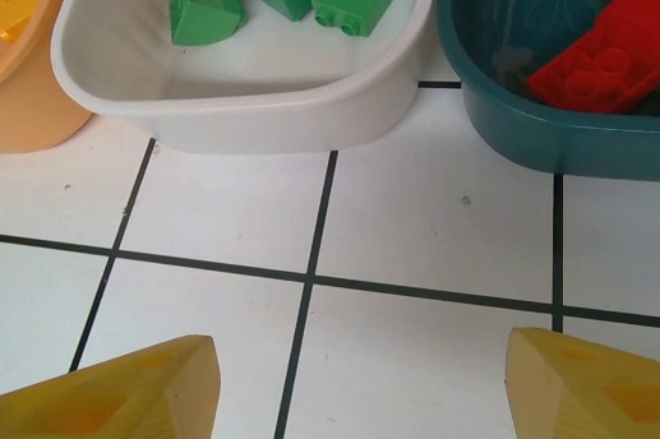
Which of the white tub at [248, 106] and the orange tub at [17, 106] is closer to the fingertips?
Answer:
The white tub
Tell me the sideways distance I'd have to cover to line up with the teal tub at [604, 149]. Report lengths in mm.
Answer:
83 millimetres right
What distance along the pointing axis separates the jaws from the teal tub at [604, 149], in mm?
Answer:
Around 85 millimetres
